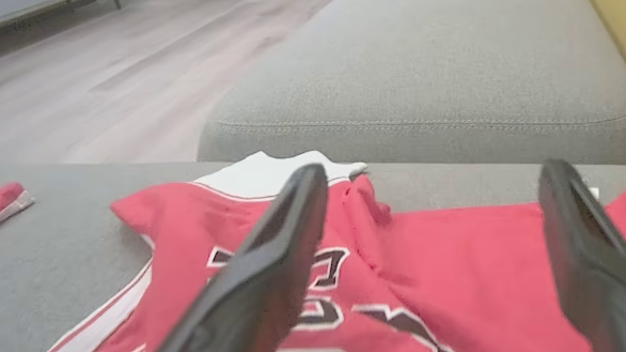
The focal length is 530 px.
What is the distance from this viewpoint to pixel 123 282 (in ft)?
1.130

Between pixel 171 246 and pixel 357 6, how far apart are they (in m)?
0.746

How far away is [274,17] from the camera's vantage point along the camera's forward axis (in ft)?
8.181

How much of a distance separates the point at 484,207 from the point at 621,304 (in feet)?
0.882

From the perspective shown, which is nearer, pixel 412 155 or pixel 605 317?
pixel 605 317

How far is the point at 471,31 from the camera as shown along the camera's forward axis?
710 millimetres

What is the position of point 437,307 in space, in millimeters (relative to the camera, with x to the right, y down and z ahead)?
(61, 64, 256)

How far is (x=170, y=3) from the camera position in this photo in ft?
10.285

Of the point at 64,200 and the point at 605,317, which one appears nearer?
the point at 605,317

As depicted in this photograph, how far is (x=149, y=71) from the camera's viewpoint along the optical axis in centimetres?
204.4

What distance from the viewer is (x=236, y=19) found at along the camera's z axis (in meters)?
2.546

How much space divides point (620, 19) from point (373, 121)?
0.470 m

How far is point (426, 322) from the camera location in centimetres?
25.1

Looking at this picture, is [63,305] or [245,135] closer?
[63,305]

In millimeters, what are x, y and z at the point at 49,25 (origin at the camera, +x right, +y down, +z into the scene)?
(-1365, -803, 3040)

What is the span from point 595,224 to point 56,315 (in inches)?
12.53

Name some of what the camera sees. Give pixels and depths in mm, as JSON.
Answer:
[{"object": "jersey", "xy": [436, 328], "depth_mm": 249}]

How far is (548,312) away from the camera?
0.800 ft
